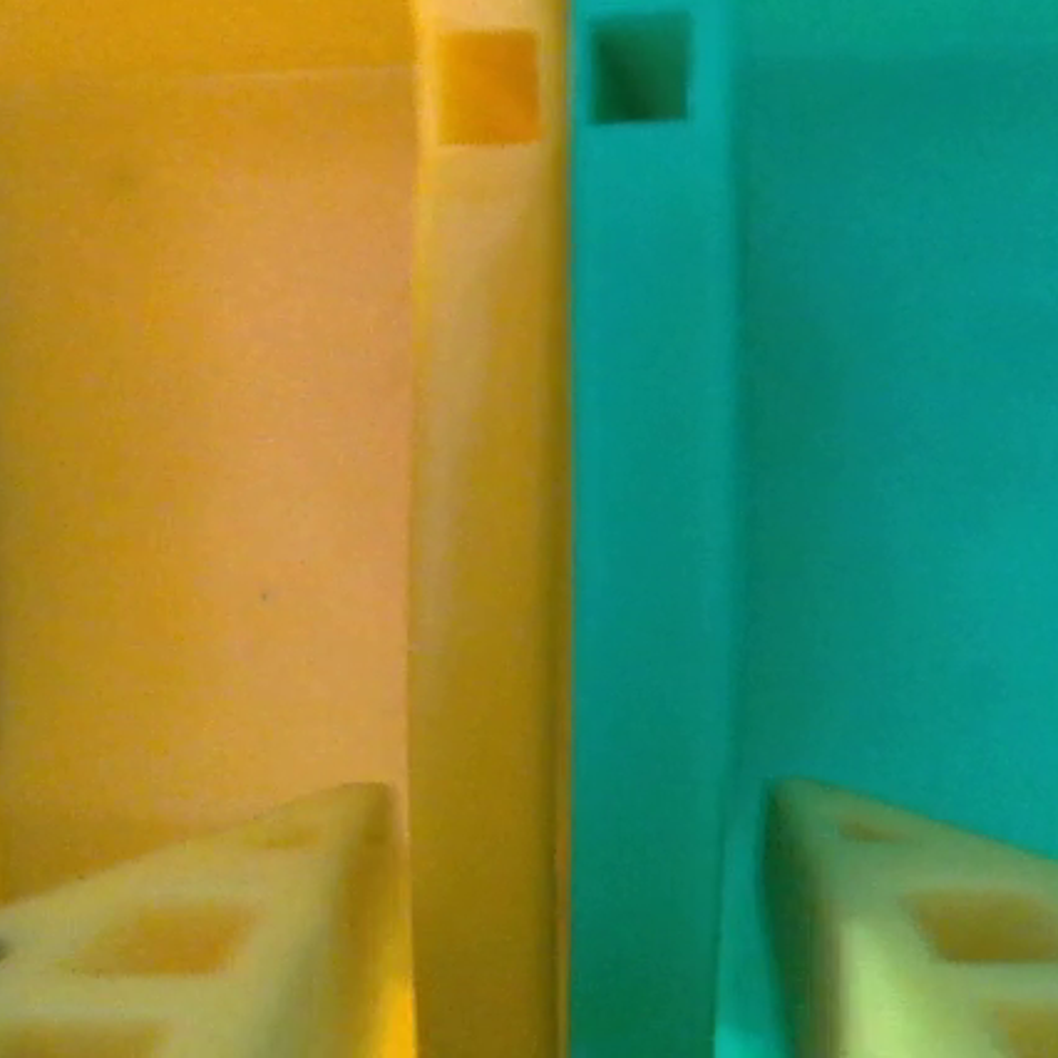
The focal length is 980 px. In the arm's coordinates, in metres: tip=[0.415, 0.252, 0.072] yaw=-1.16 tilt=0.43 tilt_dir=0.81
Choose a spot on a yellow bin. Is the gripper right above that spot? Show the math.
Yellow bin: pixel (155, 145)
Going straight down, the gripper lands at: (575, 833)
Error right in the image: about -0.072 m
Error up in the image: about 0.080 m
Image right, in the arm's axes = (cos(yaw), sin(yaw)) = (cos(-1.16), sin(-1.16)) = (0.399, -0.917)
Image up, in the arm's axes = (-sin(yaw), cos(yaw)) = (0.917, 0.399)
Move = error right * image right + error up * image up = -0.072 * (0.399, -0.917) + 0.080 * (0.917, 0.399) = (0.045, 0.098) m
New position = tip + move = (0.415, 0.252) + (0.045, 0.098) = (0.460, 0.350) m
Length of the move = sqrt(0.045^2 + 0.098^2) = 0.108 m
Lined up (within 0.02 m)? 0.108 >= 0.02, so no
